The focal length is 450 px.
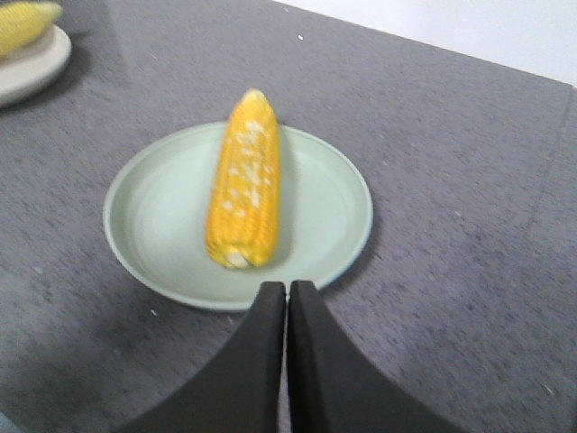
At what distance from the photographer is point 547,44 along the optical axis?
52.6cm

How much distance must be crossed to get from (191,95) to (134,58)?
0.334 ft

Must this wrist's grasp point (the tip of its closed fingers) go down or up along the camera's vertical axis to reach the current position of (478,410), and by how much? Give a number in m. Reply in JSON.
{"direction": "down", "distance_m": 0.083}

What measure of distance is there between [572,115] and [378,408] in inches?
19.29

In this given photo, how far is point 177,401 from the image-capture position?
0.065 meters

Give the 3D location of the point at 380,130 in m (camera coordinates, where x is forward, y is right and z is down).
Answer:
(0.425, 0.088, -0.069)

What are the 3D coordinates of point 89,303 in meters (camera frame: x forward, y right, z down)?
(0.283, -0.125, 0.064)

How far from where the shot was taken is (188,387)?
70 mm

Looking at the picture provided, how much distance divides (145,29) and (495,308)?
1.632 feet

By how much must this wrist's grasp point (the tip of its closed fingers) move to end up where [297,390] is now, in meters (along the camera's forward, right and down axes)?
(-0.030, 0.002, 0.008)

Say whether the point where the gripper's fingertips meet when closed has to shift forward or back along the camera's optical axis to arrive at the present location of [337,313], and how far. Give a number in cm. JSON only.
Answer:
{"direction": "forward", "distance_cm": 16.3}

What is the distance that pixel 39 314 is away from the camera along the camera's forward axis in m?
0.277

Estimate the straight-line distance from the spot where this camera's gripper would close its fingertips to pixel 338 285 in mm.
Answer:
183

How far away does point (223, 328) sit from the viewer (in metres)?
0.273

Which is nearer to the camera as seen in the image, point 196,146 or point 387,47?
point 196,146

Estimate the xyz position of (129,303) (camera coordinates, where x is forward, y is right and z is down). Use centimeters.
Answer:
(28.4, -10.1, 6.4)

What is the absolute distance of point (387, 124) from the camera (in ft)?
1.419

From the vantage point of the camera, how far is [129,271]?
0.913 ft

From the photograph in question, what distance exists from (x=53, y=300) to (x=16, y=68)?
0.305 meters

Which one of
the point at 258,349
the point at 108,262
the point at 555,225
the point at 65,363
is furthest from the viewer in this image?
the point at 555,225

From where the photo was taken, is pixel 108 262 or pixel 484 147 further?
pixel 484 147

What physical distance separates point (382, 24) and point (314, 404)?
62.5 cm

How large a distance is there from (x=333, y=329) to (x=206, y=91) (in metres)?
0.409

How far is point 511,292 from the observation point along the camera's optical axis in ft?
0.983

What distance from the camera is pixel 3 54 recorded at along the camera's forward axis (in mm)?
488

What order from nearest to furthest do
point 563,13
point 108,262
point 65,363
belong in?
point 65,363
point 108,262
point 563,13

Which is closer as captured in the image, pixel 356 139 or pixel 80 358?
pixel 80 358
